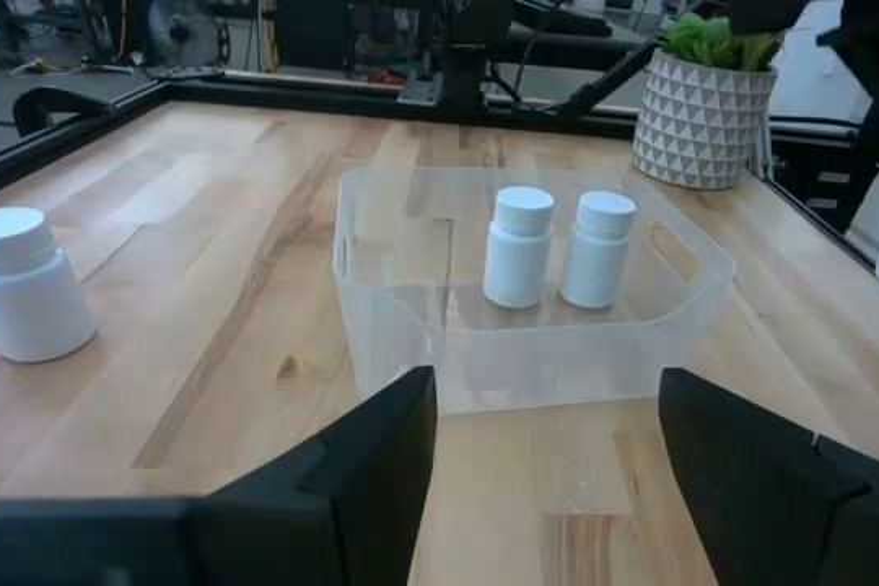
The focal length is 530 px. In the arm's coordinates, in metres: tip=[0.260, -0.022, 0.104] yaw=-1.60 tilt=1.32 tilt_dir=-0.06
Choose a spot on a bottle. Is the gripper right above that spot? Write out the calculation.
Bottle: at (33, 310)
Where the gripper would land: below the picture
Error right in the picture ≈ -0.232 m
Error up in the picture ≈ 0.129 m
Picture right, in the arm's axes = (cos(yaw), sin(yaw)) = (cos(-1.60), sin(-1.60)) = (-0.029, -1.000)
Picture up, in the arm's axes = (-sin(yaw), cos(yaw)) = (1.000, -0.029)
Move = error right × picture right + error up × picture up = -0.232 × (-0.029, -1.000) + 0.129 × (1.000, -0.029) = (0.136, 0.228) m
New position = tip + move = (0.260, -0.022) + (0.136, 0.228) = (0.396, 0.206) m
Distance to move = √(0.136² + 0.228²) = 0.265 m
Lined up (within 0.02 m)? 0.265 ≥ 0.02, so no
